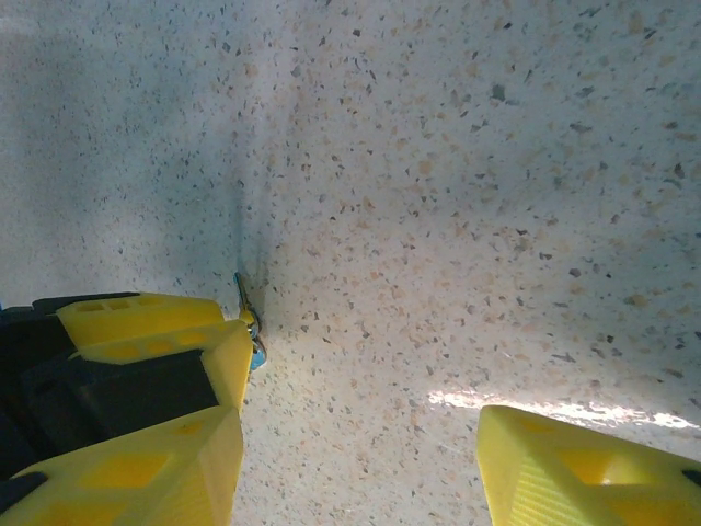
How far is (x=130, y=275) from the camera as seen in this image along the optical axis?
0.274 metres

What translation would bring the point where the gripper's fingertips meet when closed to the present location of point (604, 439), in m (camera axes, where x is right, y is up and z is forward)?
(0.041, 0.005, -0.021)

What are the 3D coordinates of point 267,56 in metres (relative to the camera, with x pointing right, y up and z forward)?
(-0.030, 0.075, 0.151)

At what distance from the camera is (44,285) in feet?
1.368

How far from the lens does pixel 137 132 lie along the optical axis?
8.86 inches

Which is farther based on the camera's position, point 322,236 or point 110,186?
point 110,186

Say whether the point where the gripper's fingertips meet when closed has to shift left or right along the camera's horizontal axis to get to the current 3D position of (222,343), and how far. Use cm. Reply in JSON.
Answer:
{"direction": "left", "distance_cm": 4.7}

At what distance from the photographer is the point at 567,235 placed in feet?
0.334

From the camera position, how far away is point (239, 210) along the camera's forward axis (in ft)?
0.600

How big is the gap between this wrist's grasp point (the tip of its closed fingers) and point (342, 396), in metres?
0.077

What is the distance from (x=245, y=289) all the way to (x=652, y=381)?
15.2 centimetres

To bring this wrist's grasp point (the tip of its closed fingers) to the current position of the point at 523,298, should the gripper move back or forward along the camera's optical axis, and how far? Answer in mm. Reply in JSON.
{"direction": "forward", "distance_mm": 20}

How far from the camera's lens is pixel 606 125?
0.092 meters

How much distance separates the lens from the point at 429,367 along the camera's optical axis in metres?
0.137

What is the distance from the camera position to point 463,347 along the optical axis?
0.127m

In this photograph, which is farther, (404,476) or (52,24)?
(52,24)

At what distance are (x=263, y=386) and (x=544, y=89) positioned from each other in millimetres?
167

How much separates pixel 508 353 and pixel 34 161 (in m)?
0.396

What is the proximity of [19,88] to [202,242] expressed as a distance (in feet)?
0.838

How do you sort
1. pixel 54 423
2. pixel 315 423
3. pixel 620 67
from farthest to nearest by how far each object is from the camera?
pixel 315 423, pixel 54 423, pixel 620 67

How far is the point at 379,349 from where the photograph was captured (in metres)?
0.150

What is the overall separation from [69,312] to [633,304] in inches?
7.23

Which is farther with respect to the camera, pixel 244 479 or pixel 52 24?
pixel 52 24

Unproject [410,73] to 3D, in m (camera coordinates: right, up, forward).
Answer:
(0.016, 0.054, 0.118)

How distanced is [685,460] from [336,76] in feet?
0.415

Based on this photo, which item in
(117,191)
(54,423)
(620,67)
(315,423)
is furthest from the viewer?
(117,191)

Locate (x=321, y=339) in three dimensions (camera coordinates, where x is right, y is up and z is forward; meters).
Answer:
(-0.012, -0.028, 0.168)
